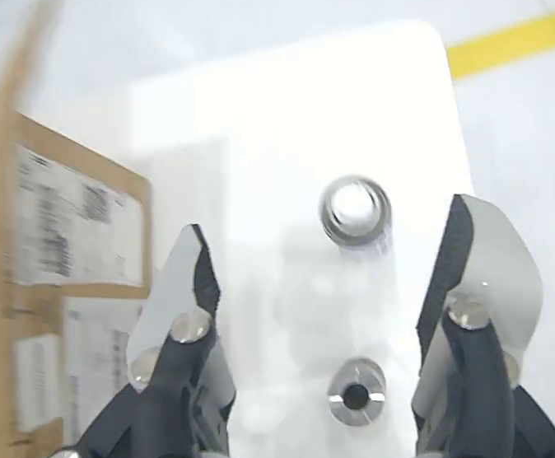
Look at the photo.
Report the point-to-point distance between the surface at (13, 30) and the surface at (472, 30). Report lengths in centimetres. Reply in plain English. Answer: That's roughly 142.9 cm.
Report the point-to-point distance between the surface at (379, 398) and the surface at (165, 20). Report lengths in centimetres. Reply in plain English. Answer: That's roughly 121.8 cm.
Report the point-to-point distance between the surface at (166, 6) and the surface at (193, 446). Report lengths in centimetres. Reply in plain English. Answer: That's roughly 135.3 cm.
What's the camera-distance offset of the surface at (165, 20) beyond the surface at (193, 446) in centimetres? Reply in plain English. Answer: The surface at (165, 20) sits 110.7 cm further back.
